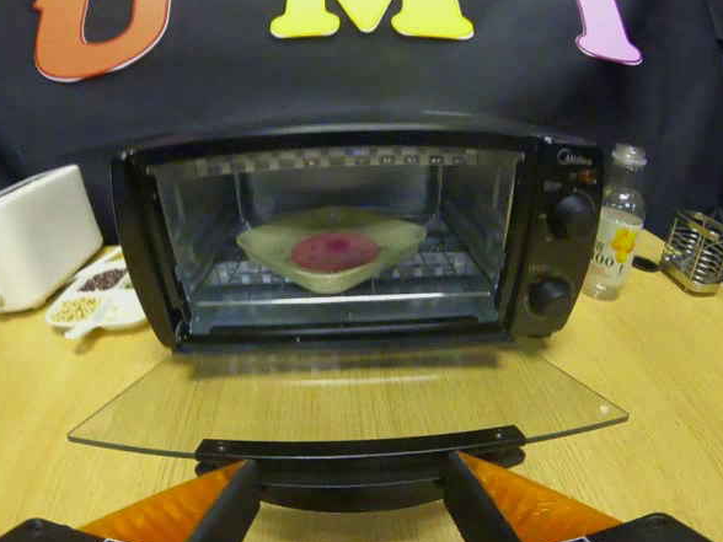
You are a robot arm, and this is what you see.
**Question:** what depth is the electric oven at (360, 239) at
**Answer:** ~357 mm

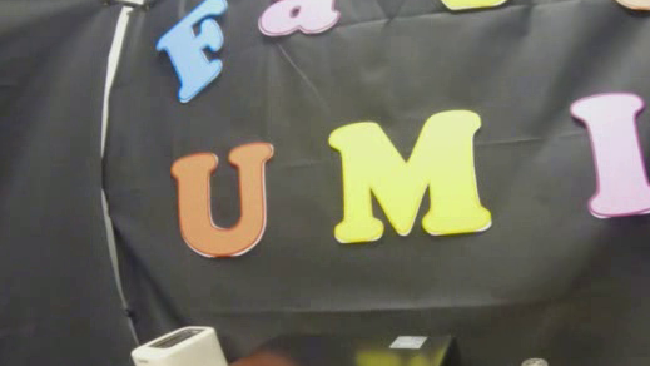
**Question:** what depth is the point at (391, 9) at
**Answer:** ~963 mm

